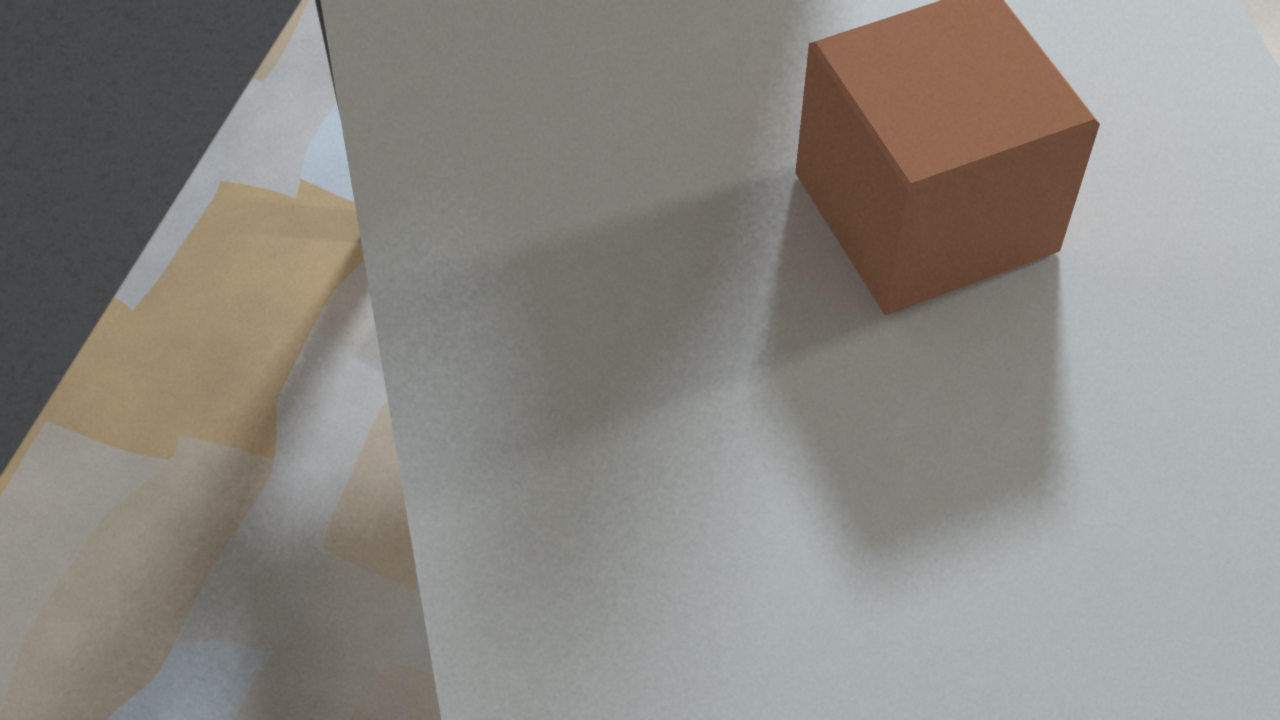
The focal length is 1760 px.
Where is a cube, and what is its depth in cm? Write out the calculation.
Position in the image: (941, 147)
Opposite edges: (898, 14), (993, 274)
Span in the image = sqrt((993 - 898)^2 + (274 - 14)^2) = 277 px
Physical span ≈ 5.5 cm
Distance from the camera = focal length * physical span / span in the image = 1760 * 5.5 / 277 = 34.9 cm
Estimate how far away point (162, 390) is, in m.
0.787
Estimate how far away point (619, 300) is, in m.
0.350
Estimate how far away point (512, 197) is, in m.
0.365
